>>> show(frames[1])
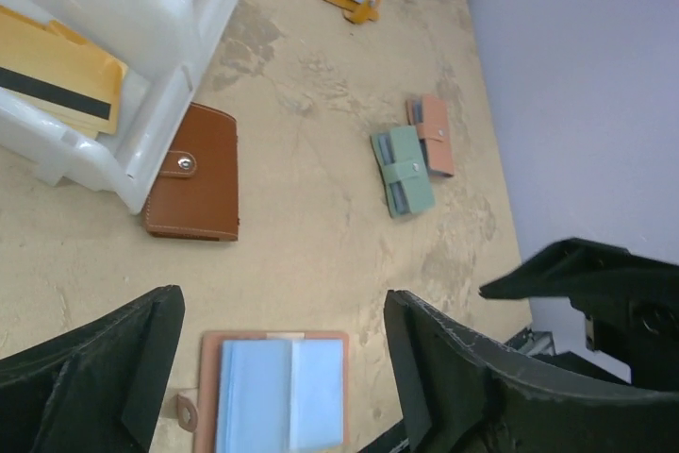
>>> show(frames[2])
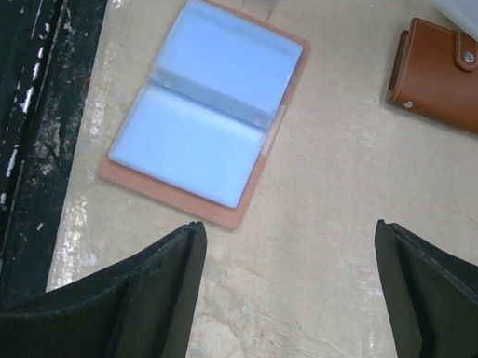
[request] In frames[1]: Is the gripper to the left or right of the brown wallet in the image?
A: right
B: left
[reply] A
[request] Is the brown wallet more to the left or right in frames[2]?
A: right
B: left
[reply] A
